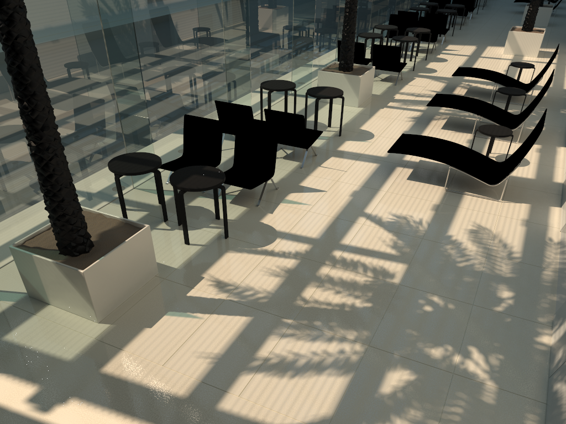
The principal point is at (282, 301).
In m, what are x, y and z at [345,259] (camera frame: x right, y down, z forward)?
(0.77, -0.52, 5.95)

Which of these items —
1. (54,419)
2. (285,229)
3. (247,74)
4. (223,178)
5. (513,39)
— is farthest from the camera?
(513,39)

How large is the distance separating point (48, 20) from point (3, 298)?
313 cm

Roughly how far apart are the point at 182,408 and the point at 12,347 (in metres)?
1.91

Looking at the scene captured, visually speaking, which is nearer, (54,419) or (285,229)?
(54,419)

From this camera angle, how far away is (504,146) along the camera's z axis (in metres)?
8.96

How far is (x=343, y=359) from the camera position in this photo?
15.1 feet

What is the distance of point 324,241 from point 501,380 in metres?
2.80

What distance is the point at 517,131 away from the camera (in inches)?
378

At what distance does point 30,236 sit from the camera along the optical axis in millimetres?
5061

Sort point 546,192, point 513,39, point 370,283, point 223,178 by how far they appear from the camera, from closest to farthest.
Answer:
point 370,283, point 223,178, point 546,192, point 513,39

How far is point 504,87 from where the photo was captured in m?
10.2

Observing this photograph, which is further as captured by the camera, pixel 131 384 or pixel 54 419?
pixel 131 384

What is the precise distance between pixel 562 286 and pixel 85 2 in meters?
6.51

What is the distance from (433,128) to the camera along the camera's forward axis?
31.8ft

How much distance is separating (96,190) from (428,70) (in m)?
10.6

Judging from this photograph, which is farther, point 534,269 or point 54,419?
point 534,269

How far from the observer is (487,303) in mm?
5294

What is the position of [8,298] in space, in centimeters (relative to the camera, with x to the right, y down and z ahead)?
(-299, -3, 526)

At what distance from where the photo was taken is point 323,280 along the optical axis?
559 cm

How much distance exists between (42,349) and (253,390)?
6.98 feet

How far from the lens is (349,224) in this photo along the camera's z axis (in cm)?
662

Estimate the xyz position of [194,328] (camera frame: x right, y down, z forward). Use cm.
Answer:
(-90, 28, 491)
